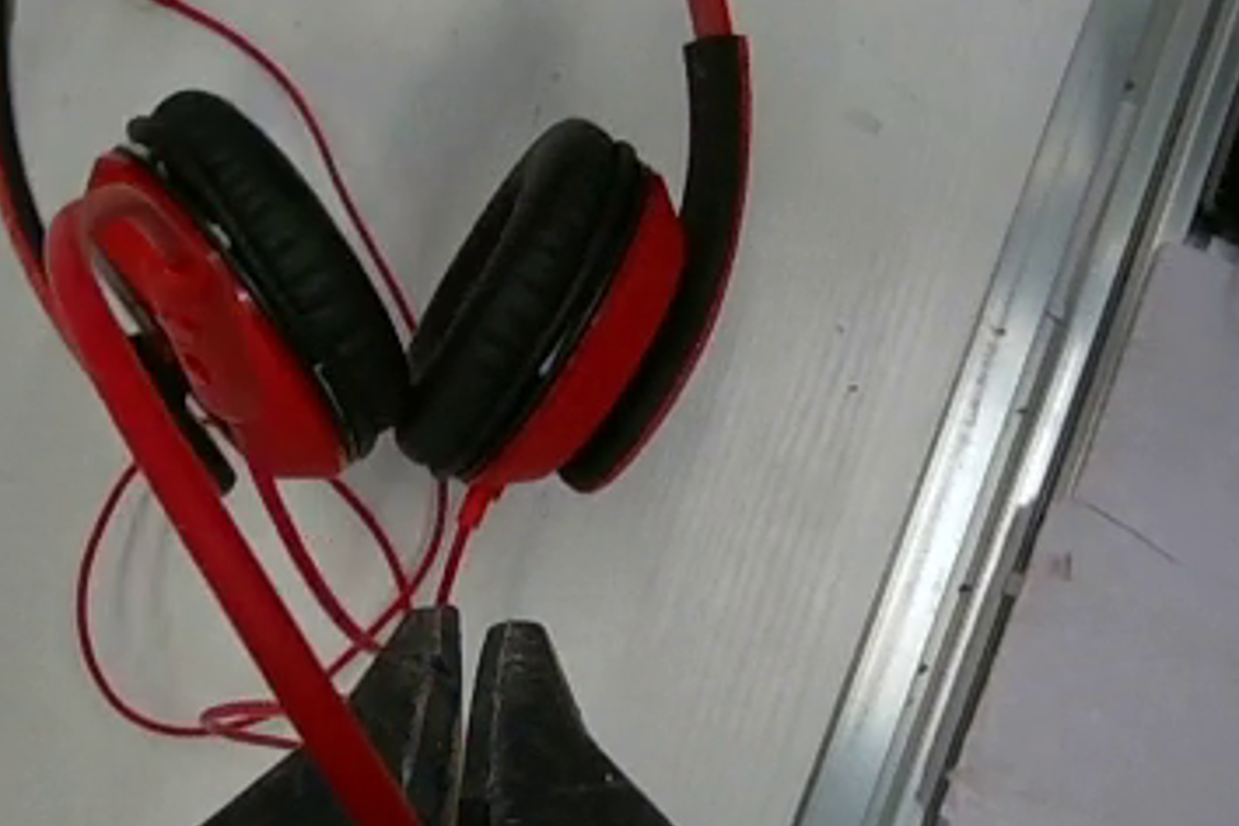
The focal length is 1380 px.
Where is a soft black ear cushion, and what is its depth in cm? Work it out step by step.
Position in the image: (243, 187)
Opposite edges: (173, 94), (398, 415)
Apparent size = sqrt((398 - 173)**2 + (415 - 94)**2) = 392 px
Physical size ~ 7.7 cm
Distance = focal length * physical size / apparent size = 1380 * 7.7 / 392 = 27.1 cm
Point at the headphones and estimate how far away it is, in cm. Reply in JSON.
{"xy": [551, 358], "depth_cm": 28.0}
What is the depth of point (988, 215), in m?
0.441
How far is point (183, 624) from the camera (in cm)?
43.7
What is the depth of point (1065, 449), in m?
0.443
